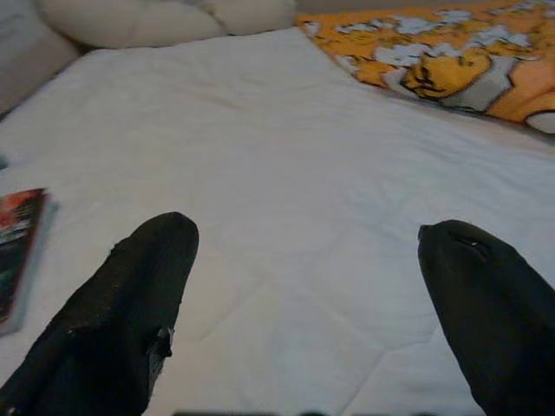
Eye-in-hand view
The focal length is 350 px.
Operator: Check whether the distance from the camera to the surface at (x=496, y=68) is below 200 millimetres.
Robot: no
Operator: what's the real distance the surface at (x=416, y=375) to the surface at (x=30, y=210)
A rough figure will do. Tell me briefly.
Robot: The distance of the surface at (x=416, y=375) from the surface at (x=30, y=210) is about 451 millimetres.
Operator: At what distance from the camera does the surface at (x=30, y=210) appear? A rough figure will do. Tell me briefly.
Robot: The estimated depth of the surface at (x=30, y=210) from the camera is 419 millimetres.
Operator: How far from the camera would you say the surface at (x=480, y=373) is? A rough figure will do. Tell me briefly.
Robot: Relative to the camera, the surface at (x=480, y=373) sits at a depth of 72 millimetres.
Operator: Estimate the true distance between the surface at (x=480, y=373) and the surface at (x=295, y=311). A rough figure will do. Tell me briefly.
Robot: The surface at (x=480, y=373) and the surface at (x=295, y=311) sit about 260 millimetres from each other.
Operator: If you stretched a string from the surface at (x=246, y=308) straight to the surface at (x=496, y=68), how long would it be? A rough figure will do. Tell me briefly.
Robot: Straight-line distance, the surface at (x=246, y=308) to the surface at (x=496, y=68): 514 millimetres.
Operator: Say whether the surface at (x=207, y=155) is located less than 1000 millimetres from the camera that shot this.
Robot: yes
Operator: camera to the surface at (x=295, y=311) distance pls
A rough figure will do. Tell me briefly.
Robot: The distance from the camera to the surface at (x=295, y=311) is 323 millimetres.
